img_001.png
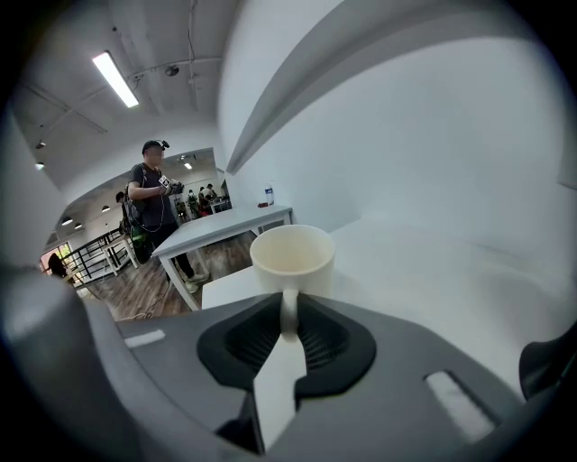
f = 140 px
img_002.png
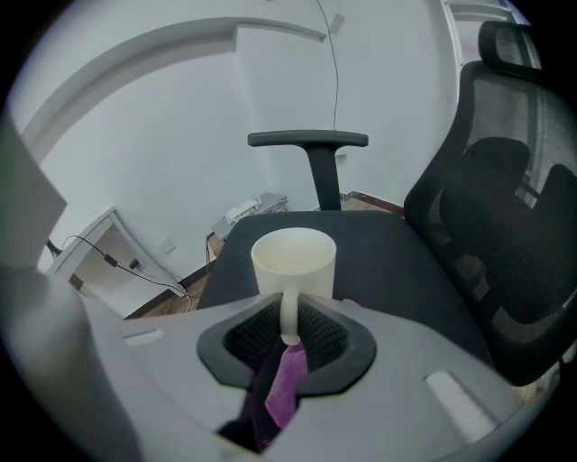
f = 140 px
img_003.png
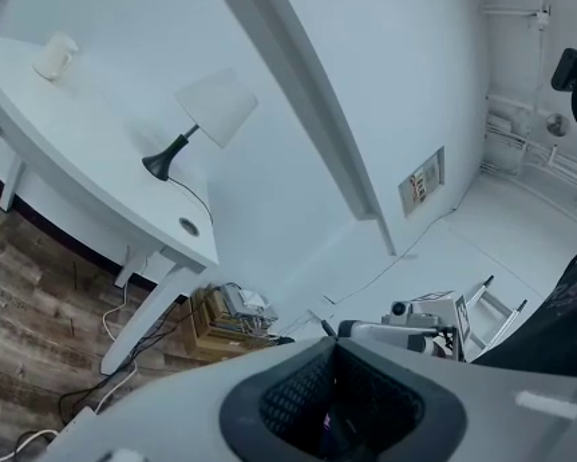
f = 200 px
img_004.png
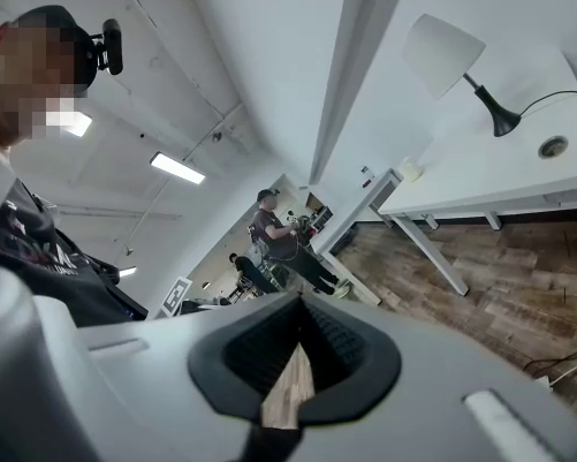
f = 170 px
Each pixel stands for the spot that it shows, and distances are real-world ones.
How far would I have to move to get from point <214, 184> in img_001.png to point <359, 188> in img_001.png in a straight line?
The distance from point <214, 184> in img_001.png to point <359, 188> in img_001.png is 4.22 metres.
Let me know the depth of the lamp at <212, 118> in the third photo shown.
The image puts the lamp at <212, 118> in the third photo shown at a depth of 0.50 metres.
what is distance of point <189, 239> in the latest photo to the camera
The image puts point <189, 239> in the latest photo at a depth of 3.88 metres.
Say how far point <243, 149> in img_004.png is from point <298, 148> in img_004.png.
Between point <243, 149> in img_004.png and point <298, 148> in img_004.png, the distance is 1.82 metres.
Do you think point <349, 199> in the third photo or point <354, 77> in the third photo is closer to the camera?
For point <349, 199> in the third photo versus point <354, 77> in the third photo, closer to the camera is point <354, 77> in the third photo.
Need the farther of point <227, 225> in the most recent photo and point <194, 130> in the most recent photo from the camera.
Comparing how far point <227, 225> in the most recent photo and point <194, 130> in the most recent photo are from the camera, the farther is point <227, 225> in the most recent photo.
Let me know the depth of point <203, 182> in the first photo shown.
The image puts point <203, 182> in the first photo shown at a depth of 3.56 metres.
